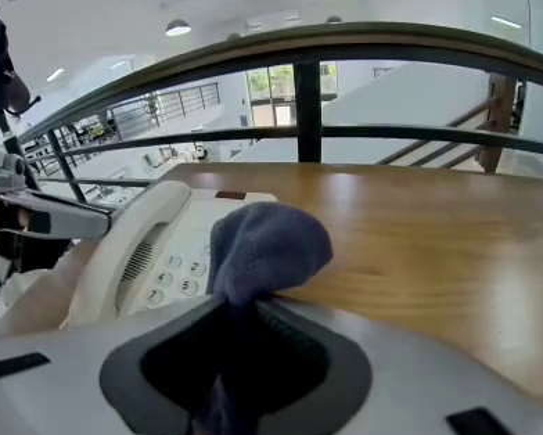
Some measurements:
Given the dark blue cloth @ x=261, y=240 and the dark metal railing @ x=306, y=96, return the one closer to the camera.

It's the dark blue cloth.

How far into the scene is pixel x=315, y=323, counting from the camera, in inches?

Looks like 3.1 in.

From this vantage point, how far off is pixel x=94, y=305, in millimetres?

The camera is 144 mm from pixel x=94, y=305.

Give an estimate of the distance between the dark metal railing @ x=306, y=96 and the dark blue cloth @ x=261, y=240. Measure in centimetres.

Somewhere around 45.6 cm.

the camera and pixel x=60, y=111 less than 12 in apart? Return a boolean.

False

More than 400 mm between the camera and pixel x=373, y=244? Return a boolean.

False

